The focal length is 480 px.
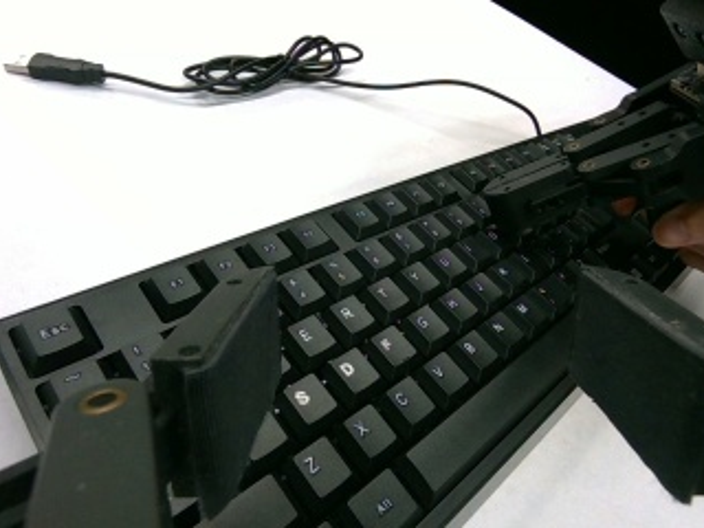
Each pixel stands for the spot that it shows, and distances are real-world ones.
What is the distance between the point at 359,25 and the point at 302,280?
0.344m

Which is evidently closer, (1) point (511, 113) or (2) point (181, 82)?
(2) point (181, 82)

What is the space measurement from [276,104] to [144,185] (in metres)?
0.113

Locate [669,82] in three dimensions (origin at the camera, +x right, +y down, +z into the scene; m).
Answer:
(0.146, -0.083, 0.207)

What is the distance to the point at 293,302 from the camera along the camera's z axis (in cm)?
17.7

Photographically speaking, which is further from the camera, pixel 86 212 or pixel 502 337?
pixel 86 212

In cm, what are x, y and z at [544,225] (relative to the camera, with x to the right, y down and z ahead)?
(10.5, -2.1, 25.2)

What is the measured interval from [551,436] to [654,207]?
0.114 metres

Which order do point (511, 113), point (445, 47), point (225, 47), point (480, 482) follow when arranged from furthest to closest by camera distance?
1. point (445, 47)
2. point (511, 113)
3. point (225, 47)
4. point (480, 482)

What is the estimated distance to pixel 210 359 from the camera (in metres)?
0.071

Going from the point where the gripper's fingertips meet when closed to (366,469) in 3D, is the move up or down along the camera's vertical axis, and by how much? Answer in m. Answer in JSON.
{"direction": "down", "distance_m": 0.055}

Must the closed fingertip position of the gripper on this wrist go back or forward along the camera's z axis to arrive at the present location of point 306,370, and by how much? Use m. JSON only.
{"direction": "forward", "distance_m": 0.050}

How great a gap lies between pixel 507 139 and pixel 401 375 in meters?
0.246

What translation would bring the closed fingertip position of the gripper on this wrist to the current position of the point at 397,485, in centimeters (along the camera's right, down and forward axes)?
(-0.5, 5.9, 3.0)

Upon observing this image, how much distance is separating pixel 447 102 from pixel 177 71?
0.646 ft

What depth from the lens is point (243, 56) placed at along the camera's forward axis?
346mm

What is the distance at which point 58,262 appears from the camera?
0.192m

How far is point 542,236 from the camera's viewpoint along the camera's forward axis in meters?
0.243

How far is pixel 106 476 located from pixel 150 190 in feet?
0.645

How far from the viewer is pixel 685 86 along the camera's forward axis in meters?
0.195

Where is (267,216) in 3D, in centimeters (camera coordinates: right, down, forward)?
(-4.1, -2.3, 23.7)

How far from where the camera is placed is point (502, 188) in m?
0.220

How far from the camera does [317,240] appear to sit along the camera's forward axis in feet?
0.655

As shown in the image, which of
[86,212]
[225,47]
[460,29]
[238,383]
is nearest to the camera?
[238,383]

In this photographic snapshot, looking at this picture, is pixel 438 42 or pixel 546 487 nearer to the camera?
pixel 546 487

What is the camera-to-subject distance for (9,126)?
0.240 metres

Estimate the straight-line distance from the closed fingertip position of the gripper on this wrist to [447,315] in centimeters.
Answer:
8.3
